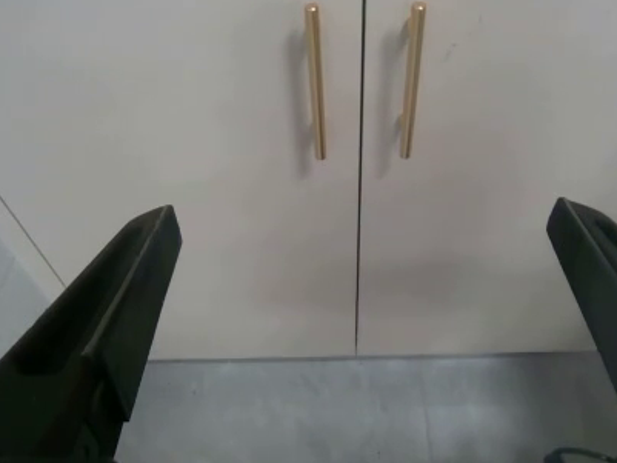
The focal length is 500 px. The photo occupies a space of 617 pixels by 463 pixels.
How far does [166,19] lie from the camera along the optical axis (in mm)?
442

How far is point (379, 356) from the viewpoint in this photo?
2.812ft

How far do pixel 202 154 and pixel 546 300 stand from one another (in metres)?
0.531

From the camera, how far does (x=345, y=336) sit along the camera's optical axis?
31.92 inches

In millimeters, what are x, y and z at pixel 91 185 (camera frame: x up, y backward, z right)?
(53, -588, -248)

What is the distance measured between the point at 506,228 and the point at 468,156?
13.2cm

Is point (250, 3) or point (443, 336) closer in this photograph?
point (250, 3)

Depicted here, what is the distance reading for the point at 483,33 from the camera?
1.453ft

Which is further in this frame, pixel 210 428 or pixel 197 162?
pixel 210 428

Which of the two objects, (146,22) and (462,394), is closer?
(146,22)

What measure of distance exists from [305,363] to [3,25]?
25.29 inches

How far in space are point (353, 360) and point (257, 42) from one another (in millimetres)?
584

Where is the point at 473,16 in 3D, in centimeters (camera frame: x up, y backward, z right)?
(18.7, -43.3, 14.3)

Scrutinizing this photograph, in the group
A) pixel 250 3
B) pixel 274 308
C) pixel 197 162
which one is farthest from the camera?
pixel 274 308

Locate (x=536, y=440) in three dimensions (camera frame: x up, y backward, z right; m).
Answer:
(-0.330, -0.769, 0.360)

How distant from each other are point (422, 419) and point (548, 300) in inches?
10.79

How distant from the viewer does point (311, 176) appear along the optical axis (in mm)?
565

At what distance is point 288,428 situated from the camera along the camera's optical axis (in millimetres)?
805

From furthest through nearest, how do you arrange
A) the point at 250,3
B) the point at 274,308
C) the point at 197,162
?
the point at 274,308 > the point at 197,162 > the point at 250,3

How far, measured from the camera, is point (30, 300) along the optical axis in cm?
70.9

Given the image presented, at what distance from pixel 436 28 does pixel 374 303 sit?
1.366 feet

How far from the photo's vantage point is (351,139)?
1.728ft

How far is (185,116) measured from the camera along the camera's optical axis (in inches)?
20.22
